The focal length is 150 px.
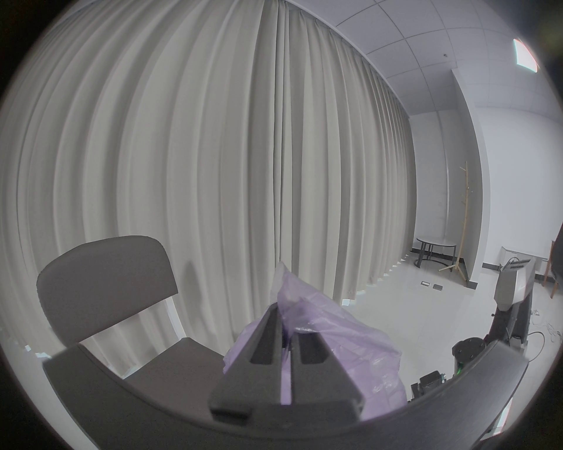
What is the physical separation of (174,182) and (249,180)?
0.342m

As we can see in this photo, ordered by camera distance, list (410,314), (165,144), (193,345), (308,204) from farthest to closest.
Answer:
(410,314)
(308,204)
(165,144)
(193,345)

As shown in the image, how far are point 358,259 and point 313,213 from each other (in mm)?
682

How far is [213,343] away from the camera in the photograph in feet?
2.039

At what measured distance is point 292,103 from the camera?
0.754 metres

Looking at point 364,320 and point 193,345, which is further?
point 364,320

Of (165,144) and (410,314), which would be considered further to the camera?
(410,314)

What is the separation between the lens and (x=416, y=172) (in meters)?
2.323

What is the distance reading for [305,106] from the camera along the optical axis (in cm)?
76.1

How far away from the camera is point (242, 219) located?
628 millimetres

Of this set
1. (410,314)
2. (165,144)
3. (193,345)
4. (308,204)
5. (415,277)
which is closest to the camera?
(193,345)

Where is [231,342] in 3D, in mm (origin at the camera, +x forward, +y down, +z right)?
(750, 707, -307)

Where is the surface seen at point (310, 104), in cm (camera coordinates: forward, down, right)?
(77.8, -75.8, 18.0)

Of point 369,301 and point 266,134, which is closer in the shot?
point 266,134

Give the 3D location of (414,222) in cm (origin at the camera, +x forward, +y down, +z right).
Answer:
(241.4, -7.6, 261.3)

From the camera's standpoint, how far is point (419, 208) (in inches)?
93.24

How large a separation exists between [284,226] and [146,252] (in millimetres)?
574

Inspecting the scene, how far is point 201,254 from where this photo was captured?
56.8cm

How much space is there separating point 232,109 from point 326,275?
3.679 feet

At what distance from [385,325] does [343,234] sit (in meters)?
0.813

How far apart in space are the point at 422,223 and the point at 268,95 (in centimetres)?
338.4

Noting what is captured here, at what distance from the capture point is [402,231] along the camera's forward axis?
6.477ft

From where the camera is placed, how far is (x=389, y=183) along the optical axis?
1499mm
